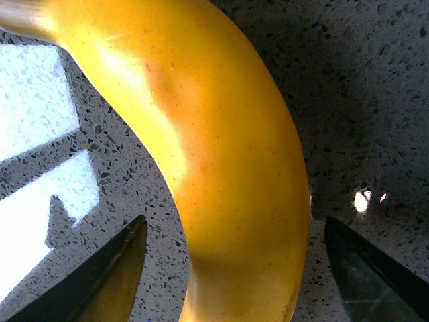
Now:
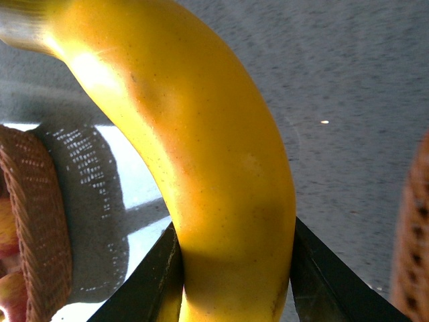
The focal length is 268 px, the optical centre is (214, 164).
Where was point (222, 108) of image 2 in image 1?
moved
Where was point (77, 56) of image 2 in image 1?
moved
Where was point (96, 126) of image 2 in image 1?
out of view
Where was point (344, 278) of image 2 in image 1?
on the gripper
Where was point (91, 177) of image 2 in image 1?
out of view
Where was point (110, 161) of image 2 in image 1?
out of view
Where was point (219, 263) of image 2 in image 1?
moved
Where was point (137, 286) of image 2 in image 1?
on the gripper
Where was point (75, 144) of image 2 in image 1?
out of view
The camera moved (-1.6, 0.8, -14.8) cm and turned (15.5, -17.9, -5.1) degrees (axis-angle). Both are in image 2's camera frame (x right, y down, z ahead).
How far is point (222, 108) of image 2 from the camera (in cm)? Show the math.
In image 1: it moved, so can't triangulate
Depth ~ 6.6 cm
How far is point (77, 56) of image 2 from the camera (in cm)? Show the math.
In image 1: it moved, so can't triangulate
Depth ~ 7.3 cm
